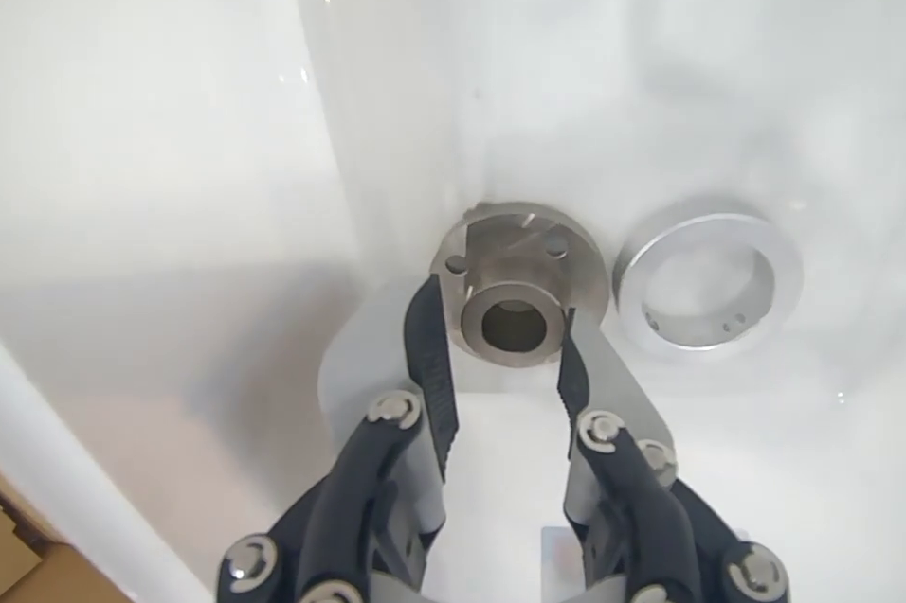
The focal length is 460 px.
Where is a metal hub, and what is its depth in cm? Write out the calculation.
Location: (518, 278)
Edge pixels: (498, 203), (545, 362)
Size in the image = √((545 − 498)² + (362 − 203)²) = 166 px
True size ≈ 4.9 cm
Distance = focal length × true size ÷ size in the image = 460 × 4.9 ÷ 166 = 13.6 cm
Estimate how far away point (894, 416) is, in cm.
16.2
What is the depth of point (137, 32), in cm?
11.5
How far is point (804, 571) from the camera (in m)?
0.229
